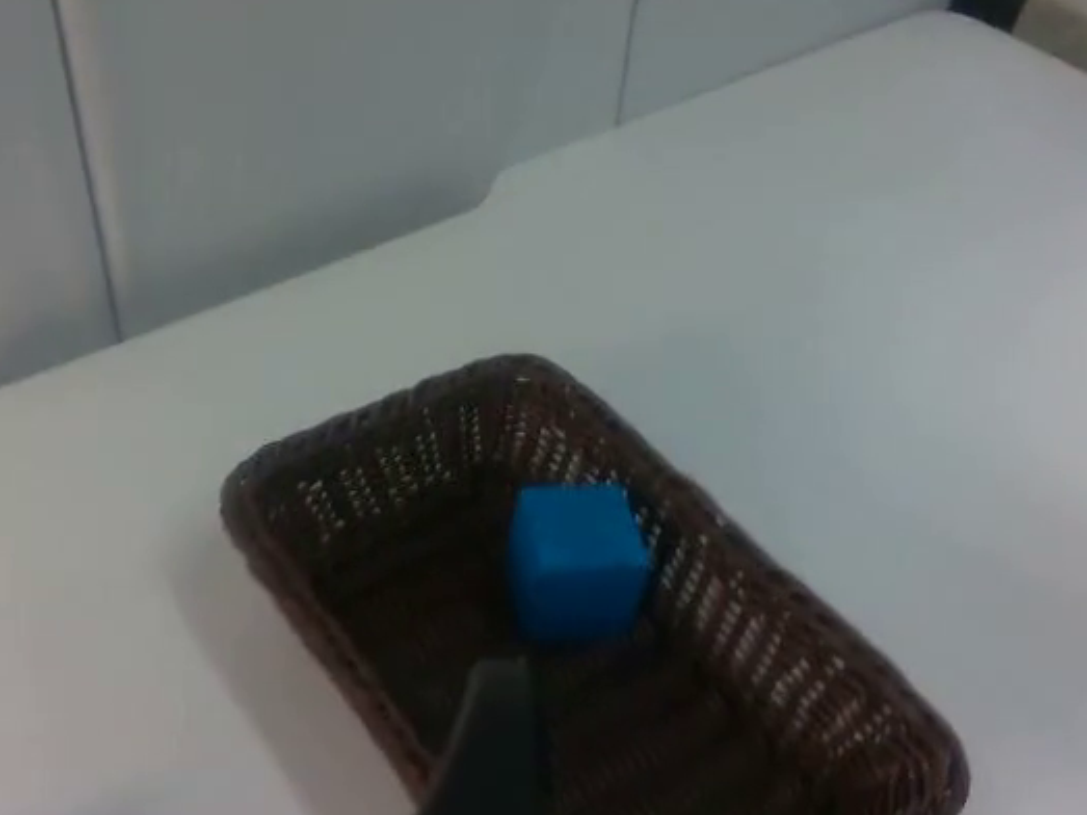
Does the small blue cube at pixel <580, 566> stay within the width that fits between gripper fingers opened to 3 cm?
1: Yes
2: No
2
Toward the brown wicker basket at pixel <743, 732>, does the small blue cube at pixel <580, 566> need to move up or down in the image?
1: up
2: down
2
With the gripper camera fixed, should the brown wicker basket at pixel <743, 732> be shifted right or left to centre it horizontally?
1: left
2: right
1
